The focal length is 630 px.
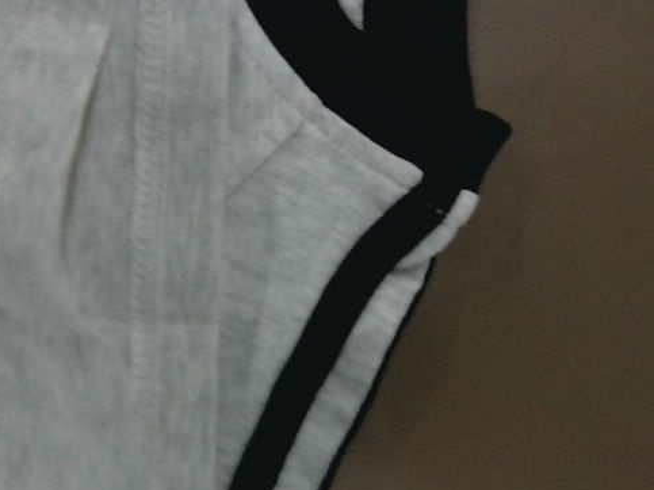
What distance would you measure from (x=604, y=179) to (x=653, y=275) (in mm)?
33

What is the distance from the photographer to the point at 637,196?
180 millimetres

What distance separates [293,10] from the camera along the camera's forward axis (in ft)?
0.522

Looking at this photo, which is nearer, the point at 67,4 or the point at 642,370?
the point at 67,4

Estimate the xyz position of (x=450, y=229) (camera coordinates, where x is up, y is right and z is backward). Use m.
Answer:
(0.004, 0.032, -0.159)

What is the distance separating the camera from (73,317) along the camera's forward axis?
15.0 cm

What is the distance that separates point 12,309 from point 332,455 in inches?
3.41

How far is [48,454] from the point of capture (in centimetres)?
15.3

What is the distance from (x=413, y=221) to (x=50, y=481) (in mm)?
109

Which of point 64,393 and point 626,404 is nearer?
point 64,393

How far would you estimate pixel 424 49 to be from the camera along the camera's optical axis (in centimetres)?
16.5

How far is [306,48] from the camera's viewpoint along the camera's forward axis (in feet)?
0.525

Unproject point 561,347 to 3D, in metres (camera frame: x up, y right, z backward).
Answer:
(-0.029, 0.067, -0.178)

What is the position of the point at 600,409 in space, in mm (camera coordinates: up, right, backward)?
(-48, 79, -181)

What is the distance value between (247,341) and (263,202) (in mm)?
36

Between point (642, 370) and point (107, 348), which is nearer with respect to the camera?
point (107, 348)

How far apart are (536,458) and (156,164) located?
132 millimetres

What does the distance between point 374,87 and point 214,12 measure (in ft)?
0.145

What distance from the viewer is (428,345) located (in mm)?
171

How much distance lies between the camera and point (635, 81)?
0.178 meters

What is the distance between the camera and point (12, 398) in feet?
0.495
